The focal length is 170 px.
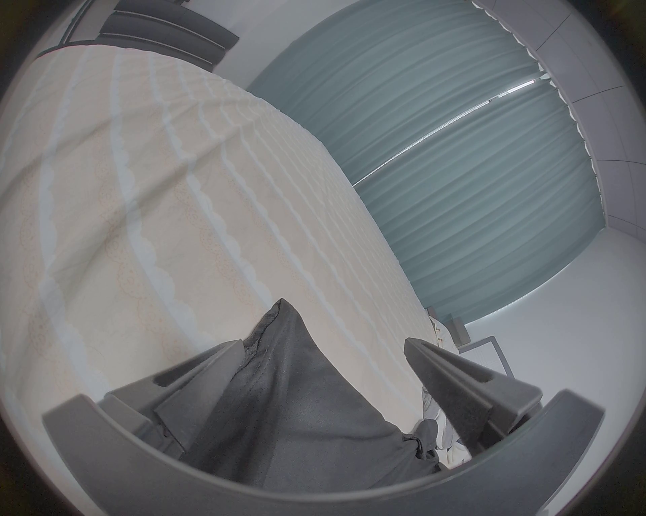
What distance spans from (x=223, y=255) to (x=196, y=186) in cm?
8.5

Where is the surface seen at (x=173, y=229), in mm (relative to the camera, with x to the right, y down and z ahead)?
(-125, -24, 119)

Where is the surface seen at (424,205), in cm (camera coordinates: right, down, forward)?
(80.4, -40.6, 121.6)

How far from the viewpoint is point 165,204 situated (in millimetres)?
119

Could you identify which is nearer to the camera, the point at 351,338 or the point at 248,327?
the point at 248,327

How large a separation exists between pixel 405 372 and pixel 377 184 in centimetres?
129.9

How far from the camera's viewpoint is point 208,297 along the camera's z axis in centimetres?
12.3

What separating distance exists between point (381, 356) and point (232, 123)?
534 mm

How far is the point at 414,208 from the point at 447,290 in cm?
80.7

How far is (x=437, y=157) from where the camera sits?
1060mm

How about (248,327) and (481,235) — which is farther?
(481,235)

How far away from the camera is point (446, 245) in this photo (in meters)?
1.24

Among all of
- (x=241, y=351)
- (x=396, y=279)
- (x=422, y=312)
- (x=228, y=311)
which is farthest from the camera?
(x=422, y=312)

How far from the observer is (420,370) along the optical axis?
0.07 meters

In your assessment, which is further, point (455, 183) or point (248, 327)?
point (455, 183)

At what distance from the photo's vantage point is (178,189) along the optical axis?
13.5cm

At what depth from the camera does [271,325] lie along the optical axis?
152 mm

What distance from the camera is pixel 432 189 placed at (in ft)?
3.78

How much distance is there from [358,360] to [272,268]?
0.19 metres

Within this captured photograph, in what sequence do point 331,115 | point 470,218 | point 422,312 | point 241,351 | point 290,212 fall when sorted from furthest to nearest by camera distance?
point 331,115, point 470,218, point 422,312, point 290,212, point 241,351

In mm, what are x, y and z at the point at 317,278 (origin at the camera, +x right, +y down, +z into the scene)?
(-7, 31, 258)

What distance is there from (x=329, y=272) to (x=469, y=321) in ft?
6.22

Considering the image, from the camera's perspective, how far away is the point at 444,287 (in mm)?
1355
